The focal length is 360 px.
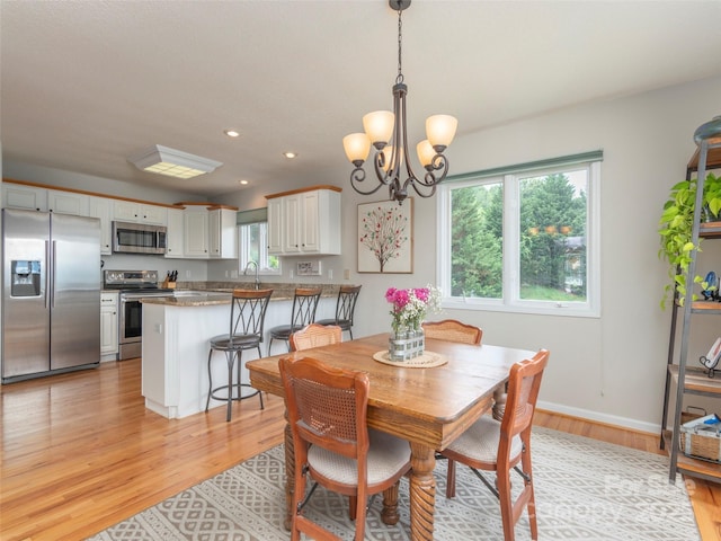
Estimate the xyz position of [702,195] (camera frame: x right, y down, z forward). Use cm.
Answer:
(194, -43, 205)

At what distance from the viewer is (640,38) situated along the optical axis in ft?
6.83

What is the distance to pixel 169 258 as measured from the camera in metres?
6.01

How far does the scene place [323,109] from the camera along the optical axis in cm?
302

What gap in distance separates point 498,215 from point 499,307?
33.9 inches

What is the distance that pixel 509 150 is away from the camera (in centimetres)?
330

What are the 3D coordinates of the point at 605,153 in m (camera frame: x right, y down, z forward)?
(1.94, -0.92, 2.86)

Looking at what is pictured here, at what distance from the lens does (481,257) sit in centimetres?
352

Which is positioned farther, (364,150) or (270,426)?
(270,426)

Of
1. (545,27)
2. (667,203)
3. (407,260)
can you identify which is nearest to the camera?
(545,27)

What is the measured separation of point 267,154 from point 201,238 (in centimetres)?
245

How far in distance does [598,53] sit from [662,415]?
98.1 inches

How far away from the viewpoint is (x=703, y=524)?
68.2 inches

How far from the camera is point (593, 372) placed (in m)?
2.91

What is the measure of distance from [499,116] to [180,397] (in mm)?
3571

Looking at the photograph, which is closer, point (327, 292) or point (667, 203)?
point (667, 203)

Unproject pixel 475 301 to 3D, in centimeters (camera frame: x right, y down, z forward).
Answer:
(113, 30, 353)

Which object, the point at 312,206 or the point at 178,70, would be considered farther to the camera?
the point at 312,206

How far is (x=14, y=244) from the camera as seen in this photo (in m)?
3.86

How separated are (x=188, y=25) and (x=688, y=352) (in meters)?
3.84

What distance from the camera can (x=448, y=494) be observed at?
6.34ft

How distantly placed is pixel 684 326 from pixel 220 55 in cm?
324

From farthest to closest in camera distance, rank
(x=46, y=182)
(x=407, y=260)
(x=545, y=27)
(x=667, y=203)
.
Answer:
(x=46, y=182) → (x=407, y=260) → (x=667, y=203) → (x=545, y=27)
